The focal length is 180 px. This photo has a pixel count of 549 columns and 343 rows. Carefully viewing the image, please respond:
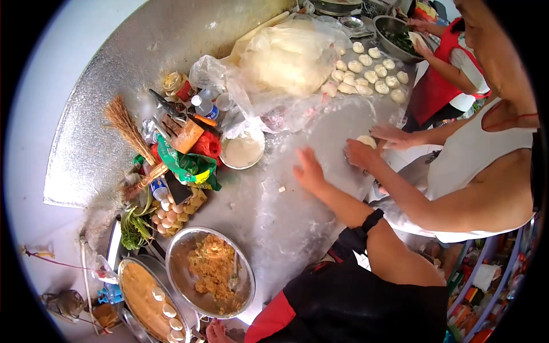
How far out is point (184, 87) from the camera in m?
0.515

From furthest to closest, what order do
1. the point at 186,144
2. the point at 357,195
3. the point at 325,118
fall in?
the point at 325,118 → the point at 357,195 → the point at 186,144

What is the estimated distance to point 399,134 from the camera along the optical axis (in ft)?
1.677

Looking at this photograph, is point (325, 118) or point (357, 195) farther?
point (325, 118)

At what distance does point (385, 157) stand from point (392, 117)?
1.009m

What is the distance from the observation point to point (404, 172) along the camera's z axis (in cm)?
71.1

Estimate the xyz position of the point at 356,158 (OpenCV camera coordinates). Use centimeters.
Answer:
(25.7, -4.7, 52.9)

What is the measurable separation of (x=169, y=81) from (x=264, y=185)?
533 millimetres

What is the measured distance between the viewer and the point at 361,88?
0.631 m

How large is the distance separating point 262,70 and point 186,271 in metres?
0.876

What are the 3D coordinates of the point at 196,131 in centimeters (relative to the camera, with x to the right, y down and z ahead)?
(-24.9, -12.8, 49.4)

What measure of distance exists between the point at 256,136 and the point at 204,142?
0.185 m

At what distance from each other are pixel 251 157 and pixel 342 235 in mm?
402

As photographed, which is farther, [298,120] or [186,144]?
[298,120]

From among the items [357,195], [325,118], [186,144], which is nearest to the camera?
[186,144]

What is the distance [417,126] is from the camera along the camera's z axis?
95.1cm

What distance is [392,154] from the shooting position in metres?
1.335

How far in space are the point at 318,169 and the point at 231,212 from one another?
35.6 centimetres

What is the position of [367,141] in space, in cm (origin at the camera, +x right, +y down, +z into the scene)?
(34.7, -12.0, 60.2)

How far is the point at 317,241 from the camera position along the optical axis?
1.830 feet

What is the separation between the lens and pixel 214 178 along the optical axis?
651 millimetres

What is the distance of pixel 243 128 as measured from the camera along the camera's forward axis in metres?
0.557

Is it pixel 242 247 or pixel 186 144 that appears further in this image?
pixel 242 247
